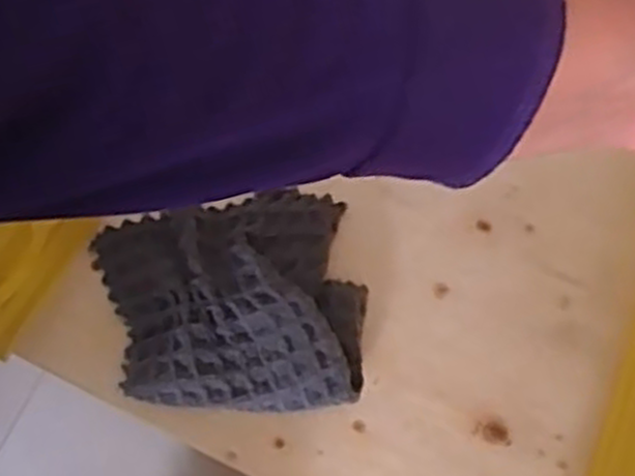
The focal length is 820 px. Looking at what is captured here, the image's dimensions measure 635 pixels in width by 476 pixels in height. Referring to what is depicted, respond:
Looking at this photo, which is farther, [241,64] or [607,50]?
[607,50]

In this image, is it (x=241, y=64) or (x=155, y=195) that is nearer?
(x=241, y=64)

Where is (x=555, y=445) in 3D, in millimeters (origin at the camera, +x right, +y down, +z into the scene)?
(117, 102, 407)

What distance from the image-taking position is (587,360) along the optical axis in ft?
1.383

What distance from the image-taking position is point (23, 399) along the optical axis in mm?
837

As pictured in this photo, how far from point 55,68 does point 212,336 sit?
8.39 inches

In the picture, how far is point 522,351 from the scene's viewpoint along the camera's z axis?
424mm

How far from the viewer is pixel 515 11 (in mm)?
255

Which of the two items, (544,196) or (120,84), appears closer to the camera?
(120,84)

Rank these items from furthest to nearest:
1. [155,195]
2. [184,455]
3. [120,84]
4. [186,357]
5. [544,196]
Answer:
[184,455], [544,196], [186,357], [155,195], [120,84]

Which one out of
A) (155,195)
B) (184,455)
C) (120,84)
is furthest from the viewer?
(184,455)

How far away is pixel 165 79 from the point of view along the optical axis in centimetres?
23.1

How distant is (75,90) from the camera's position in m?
0.226

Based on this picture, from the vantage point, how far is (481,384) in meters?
0.419

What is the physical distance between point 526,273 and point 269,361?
0.146 metres

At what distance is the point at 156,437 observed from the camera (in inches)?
32.74

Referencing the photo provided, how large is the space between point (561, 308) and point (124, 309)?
229mm

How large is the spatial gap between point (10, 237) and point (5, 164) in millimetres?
182

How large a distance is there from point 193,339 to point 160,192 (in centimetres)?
15.8

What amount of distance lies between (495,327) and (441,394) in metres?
0.045

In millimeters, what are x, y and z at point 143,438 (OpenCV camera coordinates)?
(-176, 203, 833)

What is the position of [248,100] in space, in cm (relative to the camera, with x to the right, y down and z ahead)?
(-2.0, -4.0, 24.0)

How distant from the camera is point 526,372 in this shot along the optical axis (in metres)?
0.420
